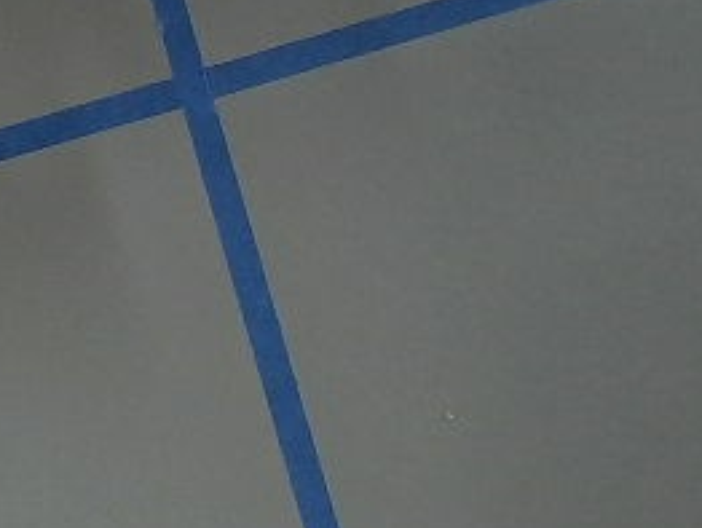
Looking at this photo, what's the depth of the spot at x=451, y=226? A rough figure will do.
38 cm.

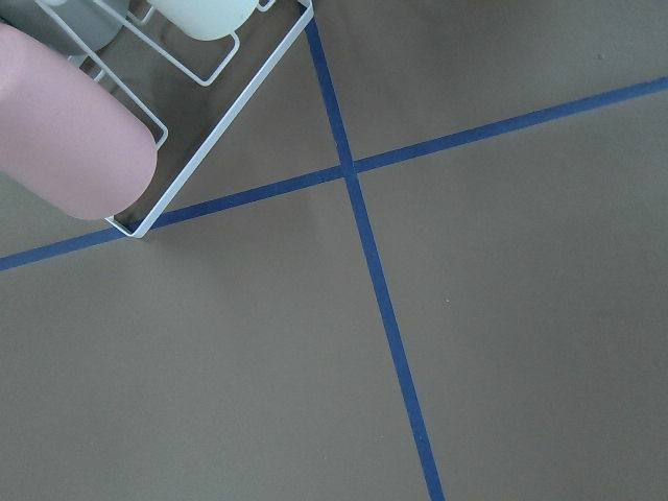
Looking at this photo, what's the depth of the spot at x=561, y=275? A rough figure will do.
36 cm.

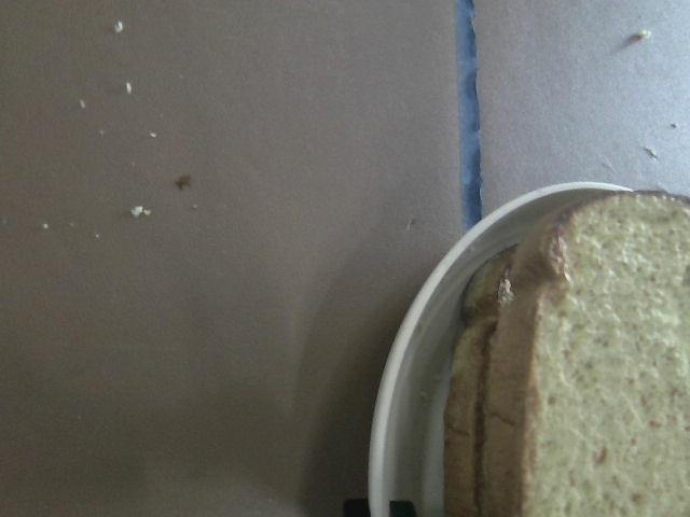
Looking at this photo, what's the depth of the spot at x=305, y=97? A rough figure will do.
18 cm.

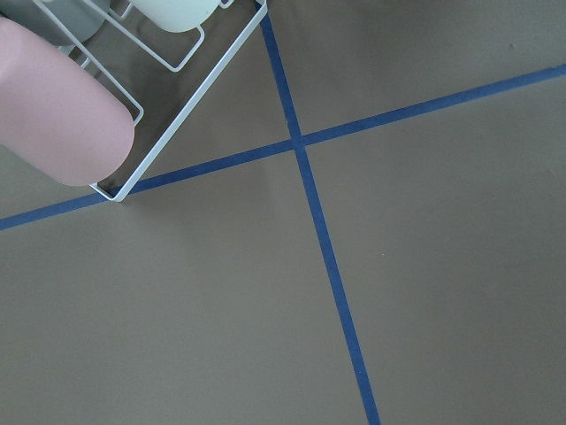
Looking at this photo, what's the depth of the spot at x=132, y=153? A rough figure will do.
38 cm.

